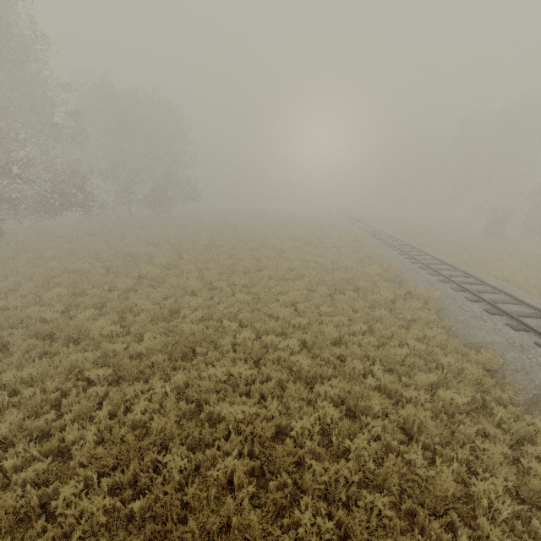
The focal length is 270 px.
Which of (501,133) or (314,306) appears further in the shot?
(501,133)

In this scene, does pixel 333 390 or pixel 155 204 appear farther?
pixel 155 204

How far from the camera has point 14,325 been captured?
929cm

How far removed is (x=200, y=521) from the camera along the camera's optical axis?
3.78 m

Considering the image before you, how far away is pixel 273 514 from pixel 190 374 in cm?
383

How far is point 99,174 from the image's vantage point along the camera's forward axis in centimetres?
2931

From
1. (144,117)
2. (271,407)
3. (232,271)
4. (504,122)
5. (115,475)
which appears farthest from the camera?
(504,122)

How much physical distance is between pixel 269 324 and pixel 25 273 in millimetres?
13949

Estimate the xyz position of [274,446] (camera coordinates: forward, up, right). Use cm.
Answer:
(516, -336, 7)

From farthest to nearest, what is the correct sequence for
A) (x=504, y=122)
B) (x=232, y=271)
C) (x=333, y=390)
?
(x=504, y=122), (x=232, y=271), (x=333, y=390)

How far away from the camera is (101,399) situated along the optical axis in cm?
628

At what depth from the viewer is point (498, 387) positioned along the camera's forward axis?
22.4 feet

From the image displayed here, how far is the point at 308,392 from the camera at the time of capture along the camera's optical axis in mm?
6910

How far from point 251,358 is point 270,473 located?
3.13 metres

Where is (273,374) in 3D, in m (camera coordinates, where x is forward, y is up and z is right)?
(6.90, -2.64, 0.08)

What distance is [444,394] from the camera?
6.30 meters

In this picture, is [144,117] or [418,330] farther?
[144,117]

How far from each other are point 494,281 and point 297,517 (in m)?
16.1

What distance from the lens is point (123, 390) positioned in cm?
610

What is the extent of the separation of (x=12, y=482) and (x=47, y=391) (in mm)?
2160
